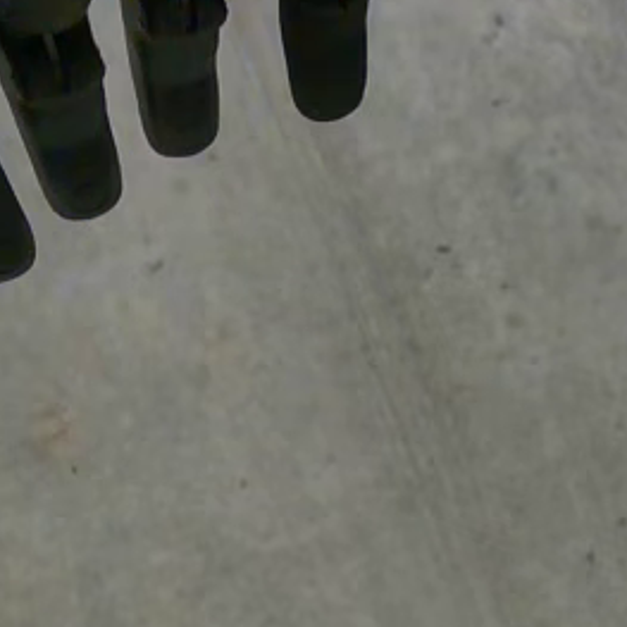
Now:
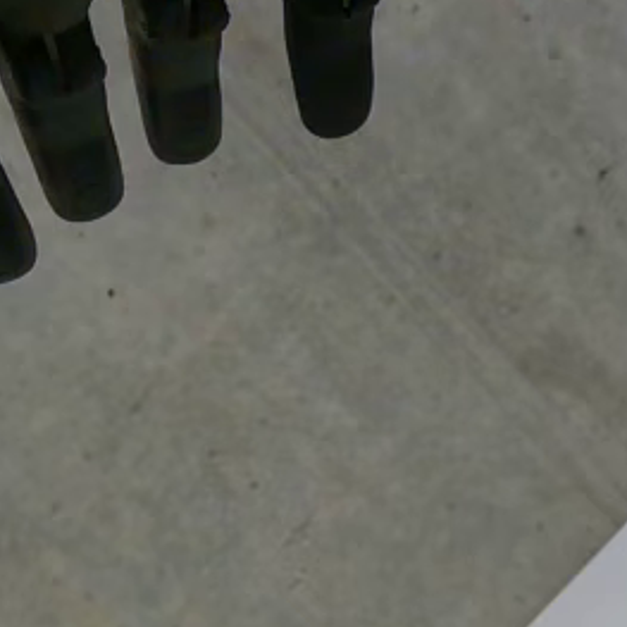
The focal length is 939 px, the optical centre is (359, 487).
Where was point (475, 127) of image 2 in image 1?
[544, 458]
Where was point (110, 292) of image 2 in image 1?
[243, 483]
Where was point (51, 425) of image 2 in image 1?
[163, 562]
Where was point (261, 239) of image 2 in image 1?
[363, 483]
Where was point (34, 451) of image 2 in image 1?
[144, 576]
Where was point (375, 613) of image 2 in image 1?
out of view
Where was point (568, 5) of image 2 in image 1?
out of view
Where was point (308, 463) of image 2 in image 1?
out of view
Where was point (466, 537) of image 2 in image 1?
out of view
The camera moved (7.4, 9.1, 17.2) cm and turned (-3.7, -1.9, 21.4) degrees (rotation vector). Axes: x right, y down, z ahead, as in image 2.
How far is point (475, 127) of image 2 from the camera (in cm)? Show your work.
In image 1: (544, 458)
Lens distortion: small
With the camera's turn undone = (544, 458) rotated by (3.7, 1.9, -21.4) degrees = (542, 326)
Parallax in y = 326 - 127 = 199 px
Pixels from centre = 326 - 487 = -161 px
Depth = (focal length * move down - pixels from centre * move ahead) / parallax = (939 * 9.1 - (-161) * 17.2) / 199 = (8544.9 - (-2769.2)) / 199 = 11314.1 / 199 = 56.9 cm
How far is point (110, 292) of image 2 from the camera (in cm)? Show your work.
In image 1: (243, 483)
Lens distortion: small
With the camera's turn undone = (243, 483) rotated by (3.7, 1.9, -21.4) degrees = (269, 461)
Parallax in y = 461 - 292 = 169 px
Pixels from centre = 461 - 487 = -26 px
Depth = (focal length * move down - pixels from centre * move ahead) / parallax = (939 * 9.1 - (-26) * 17.2) / 169 = (8544.9 - (-447.2)) / 169 = 8992.1 / 169 = 53.2 cm
